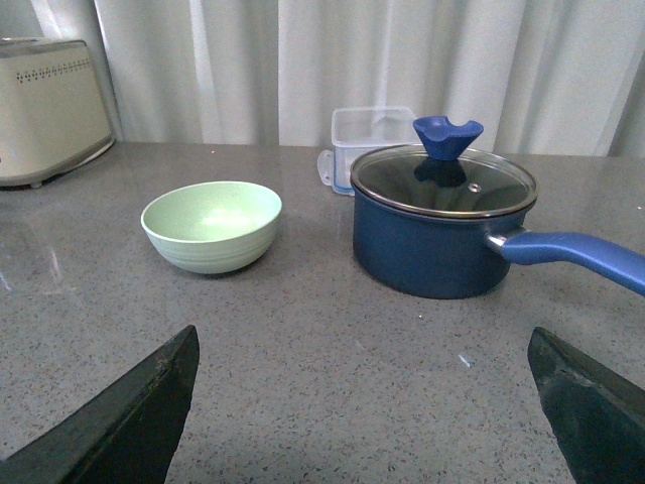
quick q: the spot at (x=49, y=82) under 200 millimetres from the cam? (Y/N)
N.
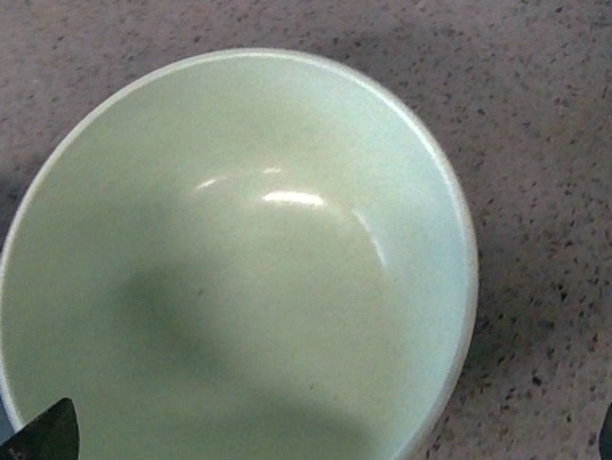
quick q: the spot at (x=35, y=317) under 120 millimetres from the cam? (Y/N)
N.
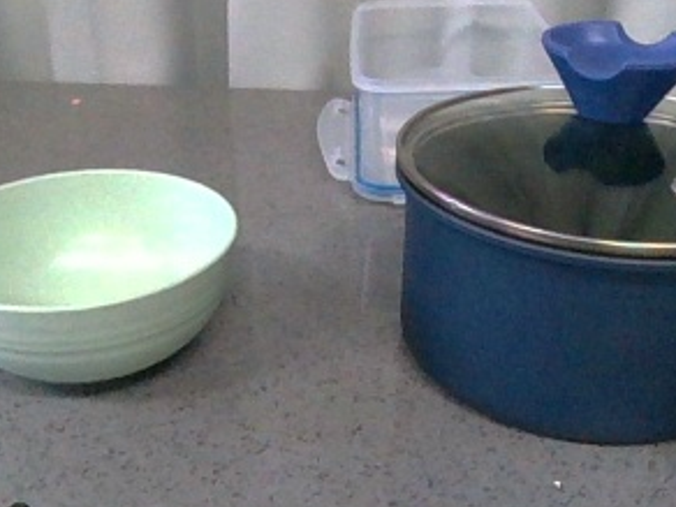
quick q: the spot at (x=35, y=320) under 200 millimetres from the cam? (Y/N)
N.
